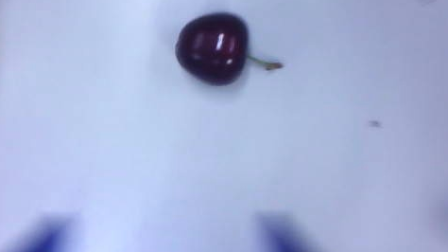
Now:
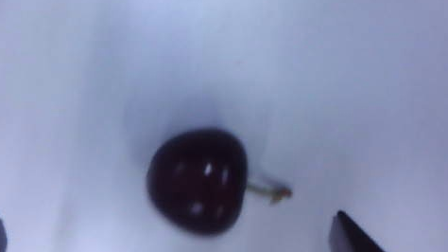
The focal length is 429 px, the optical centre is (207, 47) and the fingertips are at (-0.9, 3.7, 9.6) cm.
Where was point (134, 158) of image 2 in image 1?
[166, 37]
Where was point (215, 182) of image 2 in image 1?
[225, 45]
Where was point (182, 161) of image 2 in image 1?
[202, 32]
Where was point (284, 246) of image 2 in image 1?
[277, 106]
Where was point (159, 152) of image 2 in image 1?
[184, 28]
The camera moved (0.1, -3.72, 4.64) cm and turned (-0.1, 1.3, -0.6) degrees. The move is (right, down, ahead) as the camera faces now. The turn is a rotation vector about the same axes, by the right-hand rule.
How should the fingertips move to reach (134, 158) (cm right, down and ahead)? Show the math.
Same point in image 1: (166, 37)
Lens distortion: small
Without the rotation = (166, 37) rotated by (0.1, -1.3, 0.6) degrees = (156, 36)
Parallax in y = 36 − 158 = -122 px
Pixels from centre = 36 − 47 = -11 px
Depth = (focal length × move down − pixels from centre × move ahead) ÷ parallax = (429 × (-3.72) − (-11) × 4.64) ÷ (-122) = (-1595.88 − (-51.04)) ÷ (-122) = -1544.84 ÷ (-122) = 12.7 cm
Right of the camera = (x − centre x) × depth ÷ focal length = (134 − 207) × 12.7 ÷ 429 = -2.2 cm
Down from the camera = (y − centre y) × depth ÷ focal length = (158 − 47) × 12.7 ÷ 429 = 3.3 cm
Offset = (right, down, depth) − fingertips = (-2.2, 3.3, 12.7) − (-0.9, 3.7, 9.6) = (-1.3, -0.4, 3.1) cm
Would closing now pinch that exact spot? no
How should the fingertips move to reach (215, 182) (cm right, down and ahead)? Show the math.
Same point in image 1: (225, 45)
Lens distortion: small
Without the rotation = (225, 45) rotated by (0.1, -1.3, 0.6) degrees = (215, 44)
Parallax in y = 44 − 182 = -138 px
Pixels from centre = 44 − 47 = -3 px
Depth = (focal length × move down − pixels from centre × move ahead) ÷ parallax = (429 × (-3.72) − (-3) × 4.64) ÷ (-138) = (-1595.88 − (-13.92)) ÷ (-138) = -1581.96 ÷ (-138) = 11.5 cm
Right of the camera = (x − centre x) × depth ÷ focal length = (215 − 207) × 11.5 ÷ 429 = 0.2 cm
Down from the camera = (y − centre y) × depth ÷ focal length = (182 − 47) × 11.5 ÷ 429 = 3.6 cm
Offset = (right, down, depth) − fingertips = (0.2, 3.6, 11.5) − (-0.9, 3.7, 9.6) = (1.1, -0.1, 1.9) cm
Would closing now pinch that exact spot? no
